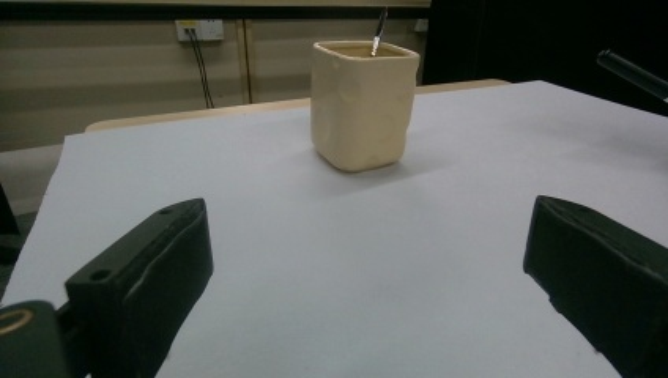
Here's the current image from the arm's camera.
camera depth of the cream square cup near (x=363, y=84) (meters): 0.283
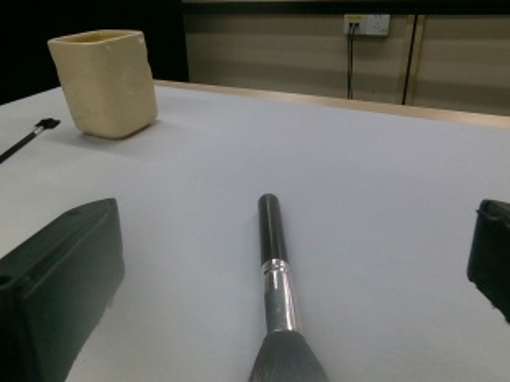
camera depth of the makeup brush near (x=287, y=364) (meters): 0.146
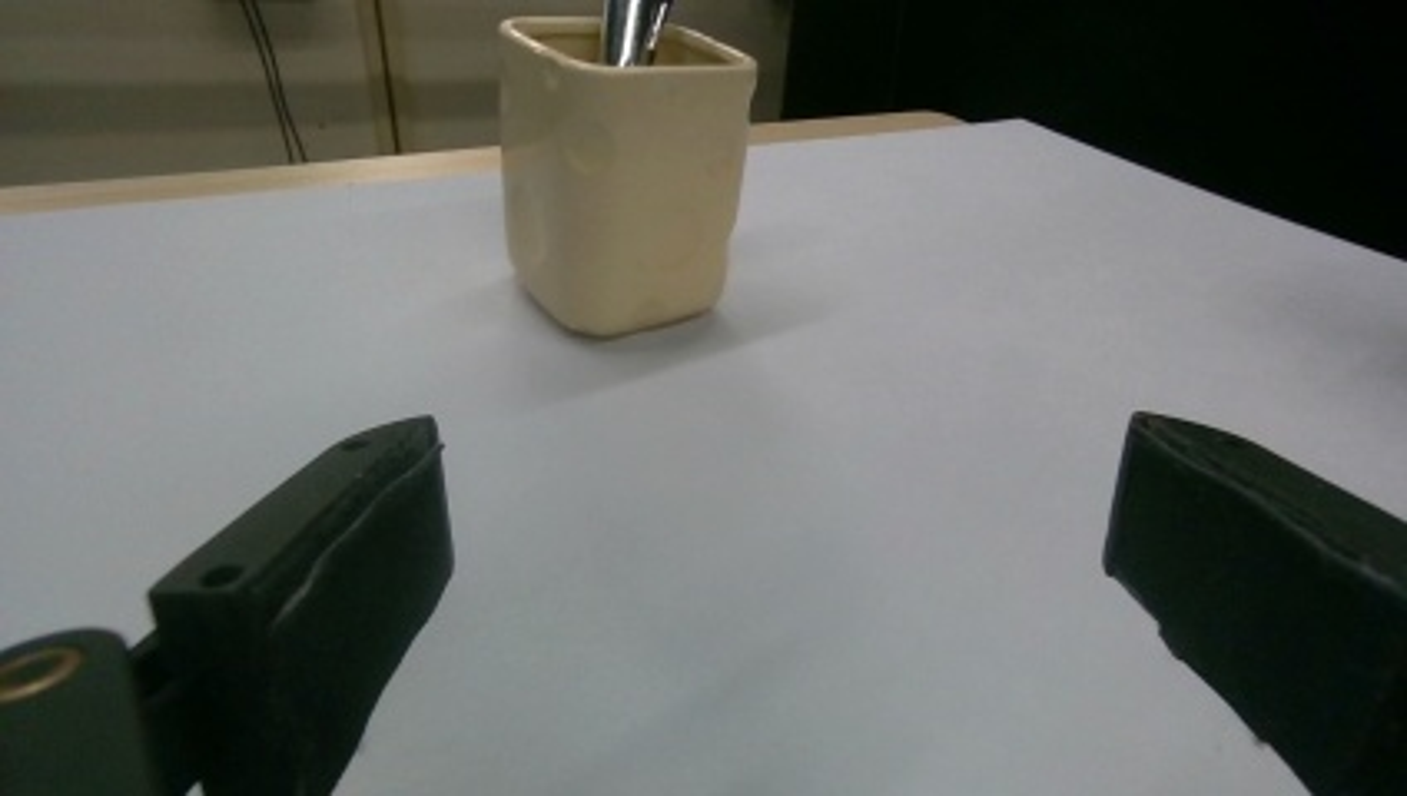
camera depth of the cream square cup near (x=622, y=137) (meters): 0.247
